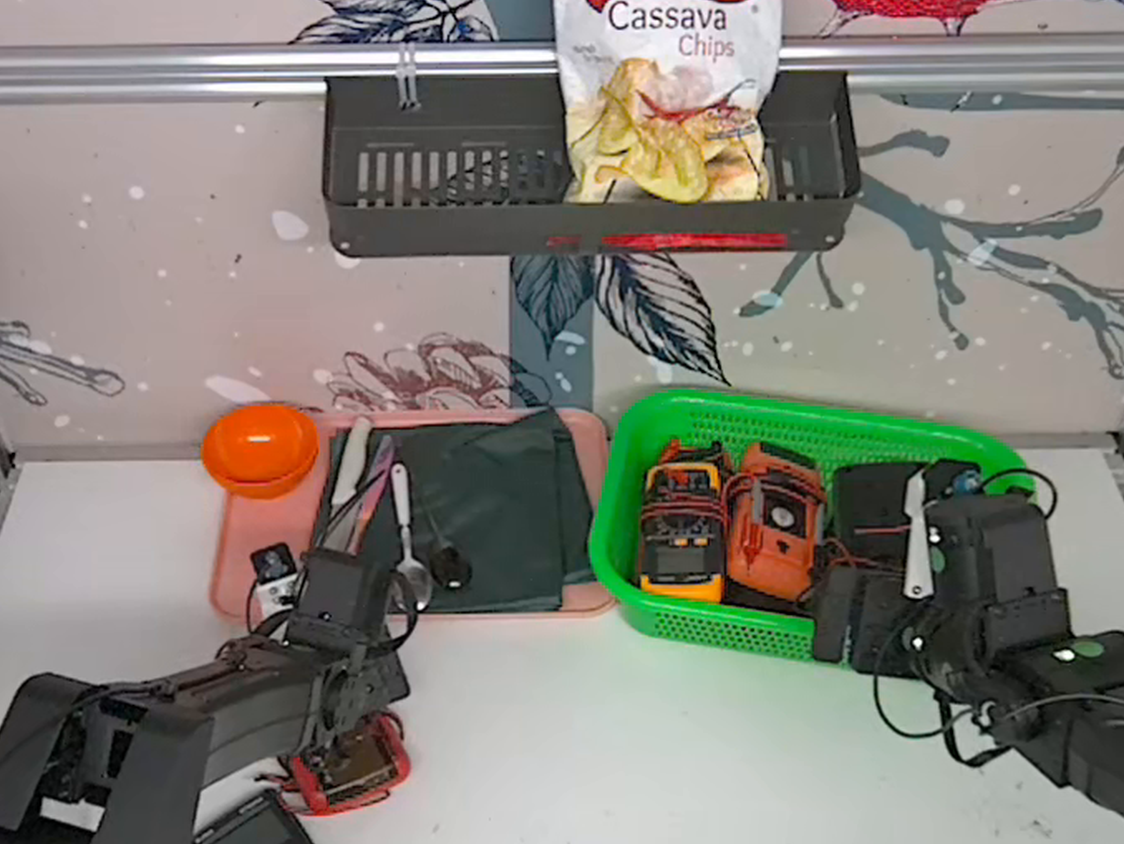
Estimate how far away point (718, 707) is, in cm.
104.6
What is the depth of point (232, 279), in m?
1.141
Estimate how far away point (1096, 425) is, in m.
1.261
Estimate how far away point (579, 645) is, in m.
1.085
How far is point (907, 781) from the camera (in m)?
0.991
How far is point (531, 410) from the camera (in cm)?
124.3
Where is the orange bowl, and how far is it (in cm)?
(252, 451), 117.2 cm
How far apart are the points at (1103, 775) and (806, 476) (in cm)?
54.8
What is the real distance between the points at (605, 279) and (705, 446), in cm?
18.7
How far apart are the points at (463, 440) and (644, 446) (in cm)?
19.6
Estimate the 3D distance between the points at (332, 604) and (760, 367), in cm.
58.7
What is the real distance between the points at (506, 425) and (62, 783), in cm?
72.3
